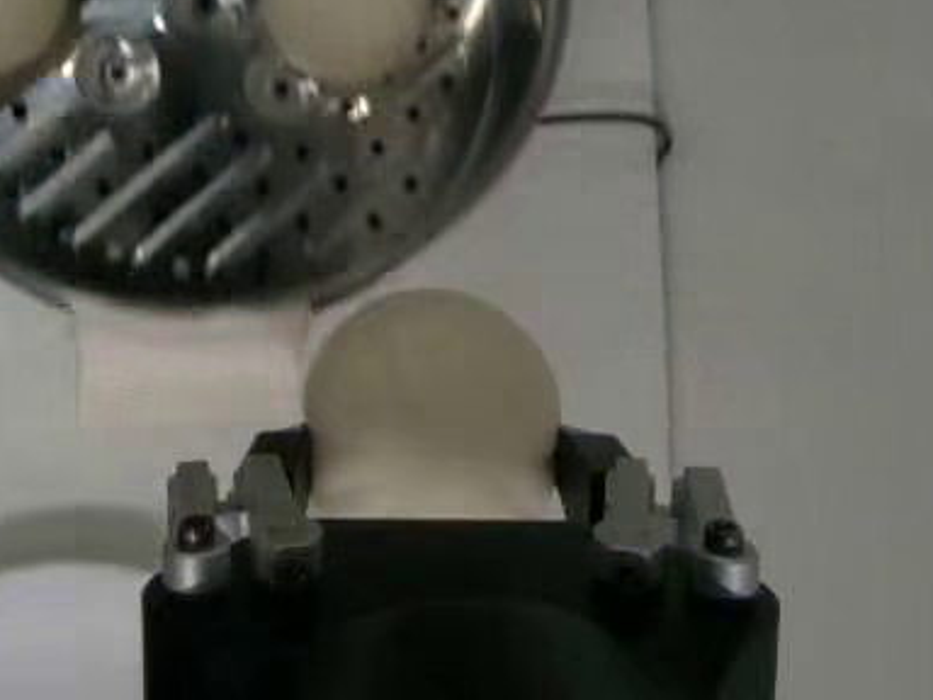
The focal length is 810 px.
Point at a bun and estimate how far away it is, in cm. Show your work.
Pixel: (428, 397)
Opposite edges: (304, 403), (560, 403)
Apparent span = 560 - 304 = 256 px
Actual span ≈ 7.2 cm
Depth = focal length * actual span / apparent span = 810 * 7.2 / 256 = 22.8 cm
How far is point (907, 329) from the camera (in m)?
0.374
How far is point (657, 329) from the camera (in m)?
0.546
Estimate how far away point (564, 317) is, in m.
0.532
